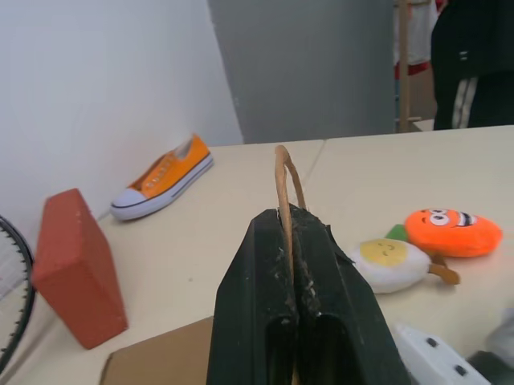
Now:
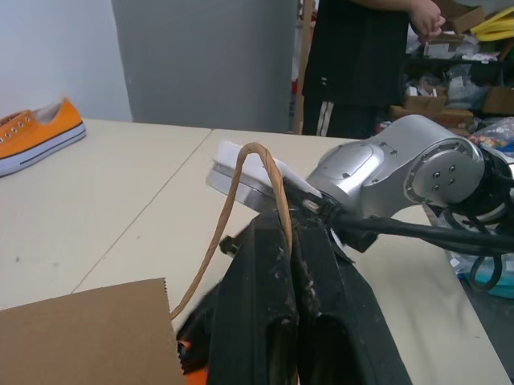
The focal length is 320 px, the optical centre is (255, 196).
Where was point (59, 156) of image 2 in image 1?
[196, 185]
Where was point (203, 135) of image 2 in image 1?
[317, 147]
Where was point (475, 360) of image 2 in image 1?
out of view
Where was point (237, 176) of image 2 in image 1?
moved
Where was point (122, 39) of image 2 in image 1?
[227, 68]
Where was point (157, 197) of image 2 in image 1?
hidden
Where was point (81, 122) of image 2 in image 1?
[209, 152]
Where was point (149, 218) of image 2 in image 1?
hidden
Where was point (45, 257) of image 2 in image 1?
[209, 279]
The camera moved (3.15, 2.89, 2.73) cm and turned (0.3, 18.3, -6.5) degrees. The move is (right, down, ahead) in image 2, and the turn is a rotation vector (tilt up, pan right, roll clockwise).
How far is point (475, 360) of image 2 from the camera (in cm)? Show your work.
Match in image 1: out of view, so can't triangulate
Depth ≈ 25.0 cm
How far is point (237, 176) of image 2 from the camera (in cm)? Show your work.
Match in image 1: it moved, so can't triangulate
Depth ≈ 12.5 cm
